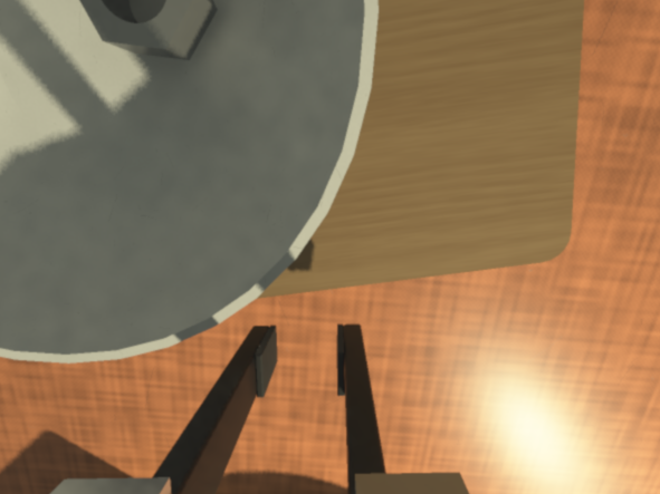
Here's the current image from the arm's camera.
[request] What's the distance from my viewpoint to the spot at (573, 210)?
(1) 258 millimeters (2) 137 millimeters
[reply] (2) 137 millimeters
[request] What's the distance from my viewpoint to the spot at (586, 143)?
(1) 64 millimeters (2) 32 millimeters (3) 130 millimeters
[reply] (3) 130 millimeters
[request] What's the distance from my viewpoint to the nut at (158, 34)?
(1) 40 millimeters (2) 104 millimeters (3) 64 millimeters (4) 167 millimeters
[reply] (2) 104 millimeters
[request] What's the distance from my viewpoint to the bowl at (159, 157)?
(1) 191 millimeters (2) 133 millimeters
[reply] (2) 133 millimeters
[request] What's the distance from my viewpoint to the spot at (24, 377)?
(1) 98 millimeters (2) 524 millimeters (3) 171 millimeters (4) 300 millimeters
[reply] (3) 171 millimeters
[request] What's the distance from my viewpoint to the spot at (54, 326)?
(1) 116 millimeters (2) 214 millimeters
[reply] (1) 116 millimeters
[request] Say how far the nut at (158, 34) is from the bowl at (159, 157).
(1) 23 millimeters (2) 43 millimeters (3) 7 millimeters (4) 13 millimeters
[reply] (2) 43 millimeters
